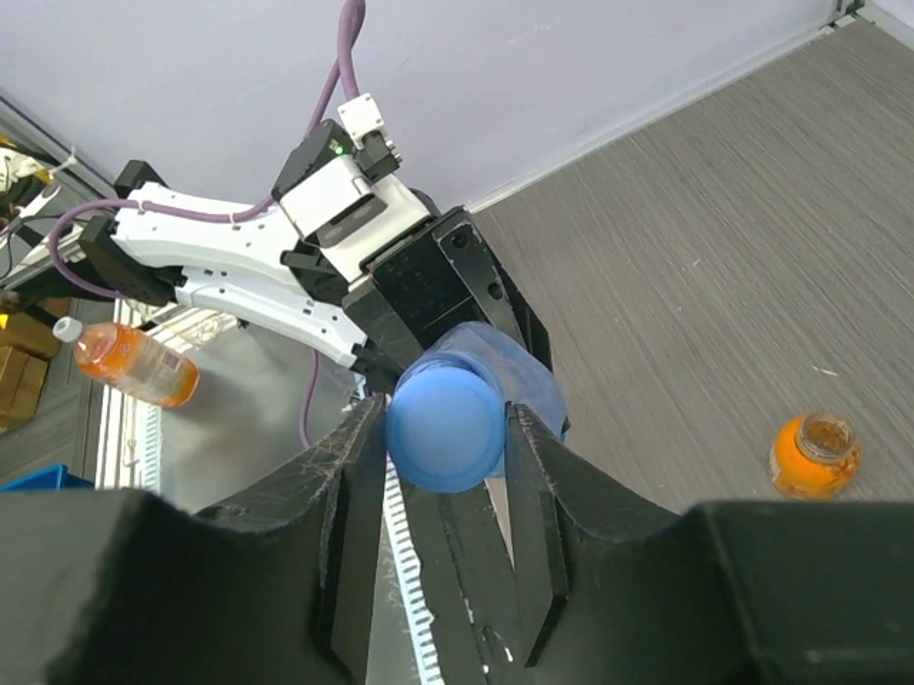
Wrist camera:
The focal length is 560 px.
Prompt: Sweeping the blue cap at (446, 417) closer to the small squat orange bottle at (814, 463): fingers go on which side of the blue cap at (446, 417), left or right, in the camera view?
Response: left

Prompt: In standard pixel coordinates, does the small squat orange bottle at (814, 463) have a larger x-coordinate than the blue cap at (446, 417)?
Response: yes

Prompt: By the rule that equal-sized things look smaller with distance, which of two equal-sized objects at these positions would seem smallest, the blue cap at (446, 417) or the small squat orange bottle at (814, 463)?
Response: the small squat orange bottle

